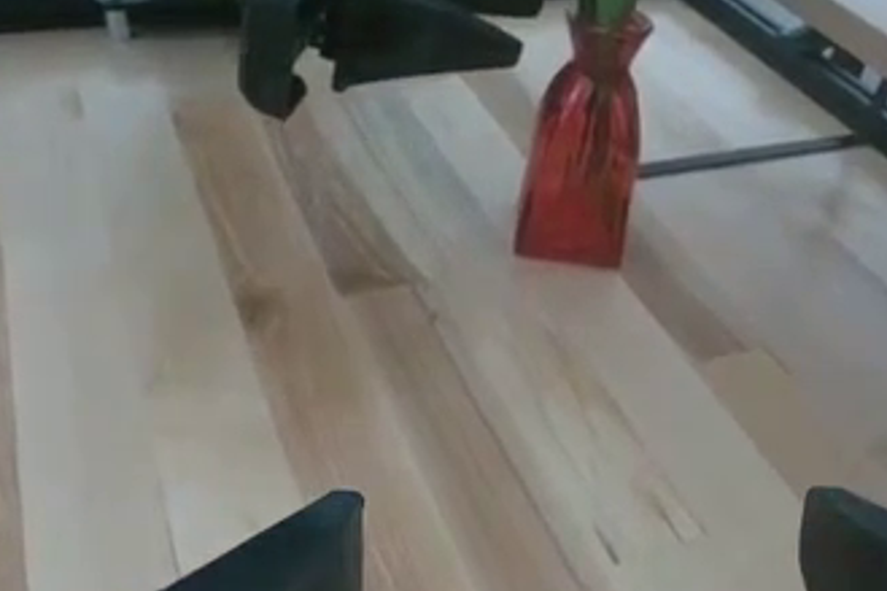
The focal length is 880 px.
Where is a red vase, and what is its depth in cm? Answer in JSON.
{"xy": [572, 209], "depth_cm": 40.6}
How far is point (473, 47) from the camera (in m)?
0.368
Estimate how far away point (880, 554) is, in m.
0.087
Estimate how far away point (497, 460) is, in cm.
32.9
